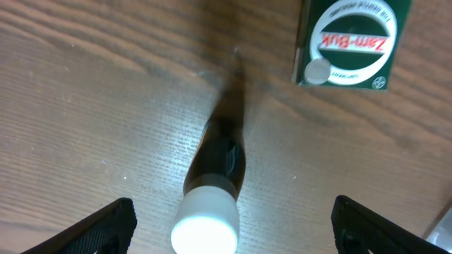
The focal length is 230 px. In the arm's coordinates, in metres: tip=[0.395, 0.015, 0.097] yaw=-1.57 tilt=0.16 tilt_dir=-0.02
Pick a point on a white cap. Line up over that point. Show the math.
White cap: pixel (205, 233)
Going straight down, the gripper lands at: (225, 197)
Gap right in the picture ≈ -0.008 m
Gap up in the picture ≈ -0.010 m
Picture right, in the arm's axes = (cos(yaw), sin(yaw)) = (cos(-1.57), sin(-1.57)) = (0.001, -1.000)
Picture up, in the arm's axes = (-sin(yaw), cos(yaw)) = (1.000, 0.001)
Move = gap right * picture right + gap up * picture up = -0.008 * (0.001, -1.000) + (-0.010) * (1.000, 0.001) = (-0.010, 0.008) m
Target = tip + move = (0.395, 0.015) + (-0.010, 0.008) = (0.385, 0.023) m
Distance to move = sqrt((-0.010)^2 + 0.008^2) = 0.013 m
Lined up before the move (within 0.02 m)? 0.013 < 0.02, so yes
